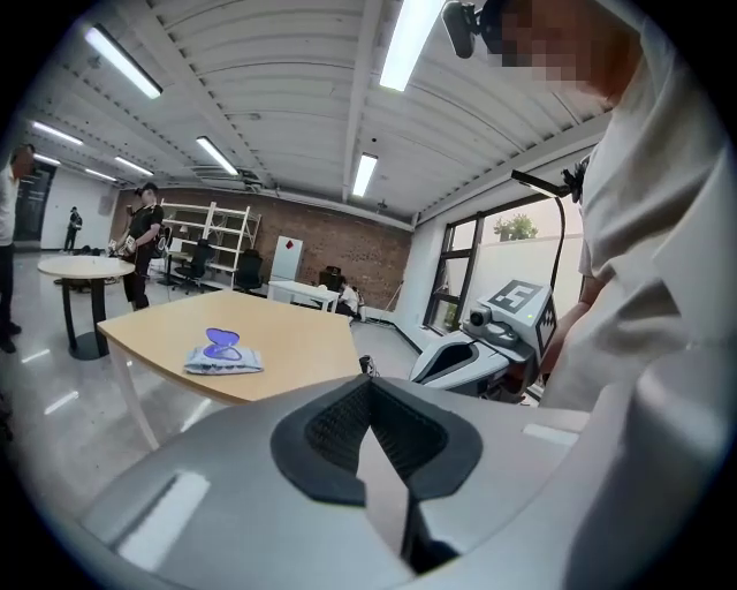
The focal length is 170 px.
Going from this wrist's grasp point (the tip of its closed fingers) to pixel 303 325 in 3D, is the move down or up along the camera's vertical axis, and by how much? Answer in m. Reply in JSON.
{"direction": "down", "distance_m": 0.144}

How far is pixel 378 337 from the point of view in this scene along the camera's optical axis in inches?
141.98

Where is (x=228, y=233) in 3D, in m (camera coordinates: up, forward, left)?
(1.543, 3.745, 3.675)

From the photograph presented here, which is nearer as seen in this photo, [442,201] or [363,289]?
[442,201]

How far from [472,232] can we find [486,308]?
336.9 centimetres

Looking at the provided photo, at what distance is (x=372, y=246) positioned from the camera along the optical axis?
447.7cm

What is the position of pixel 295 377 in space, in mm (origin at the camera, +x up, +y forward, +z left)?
(-273, 495, 229)

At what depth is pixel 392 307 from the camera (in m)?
4.75

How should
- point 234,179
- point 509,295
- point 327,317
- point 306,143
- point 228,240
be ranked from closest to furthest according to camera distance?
point 509,295
point 327,317
point 306,143
point 234,179
point 228,240

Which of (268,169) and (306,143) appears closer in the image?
(306,143)

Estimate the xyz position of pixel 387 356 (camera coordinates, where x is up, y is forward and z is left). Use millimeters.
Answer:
(-1083, 2760, -333)

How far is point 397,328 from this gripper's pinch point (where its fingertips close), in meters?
4.40

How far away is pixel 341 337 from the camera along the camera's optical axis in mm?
937

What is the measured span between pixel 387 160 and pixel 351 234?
87.12 inches

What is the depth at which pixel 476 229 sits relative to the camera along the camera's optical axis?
8.471 ft

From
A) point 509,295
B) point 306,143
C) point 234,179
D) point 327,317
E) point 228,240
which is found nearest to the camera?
point 509,295

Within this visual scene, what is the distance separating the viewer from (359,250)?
14.576ft

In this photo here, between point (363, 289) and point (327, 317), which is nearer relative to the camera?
point (327, 317)

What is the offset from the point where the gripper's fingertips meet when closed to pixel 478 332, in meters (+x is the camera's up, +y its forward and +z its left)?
(0.003, 0.081, -0.130)

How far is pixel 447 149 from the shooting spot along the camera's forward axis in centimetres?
175.5

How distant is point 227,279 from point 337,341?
4.74 metres

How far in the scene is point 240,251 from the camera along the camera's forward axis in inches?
136.50

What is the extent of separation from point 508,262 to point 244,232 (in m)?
5.26

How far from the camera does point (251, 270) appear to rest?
3483 mm

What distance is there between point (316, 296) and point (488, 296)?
1.99 metres

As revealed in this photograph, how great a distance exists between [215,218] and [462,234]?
6010 millimetres

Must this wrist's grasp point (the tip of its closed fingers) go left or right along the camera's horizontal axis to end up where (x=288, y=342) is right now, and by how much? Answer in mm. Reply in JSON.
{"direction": "left", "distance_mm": 354}
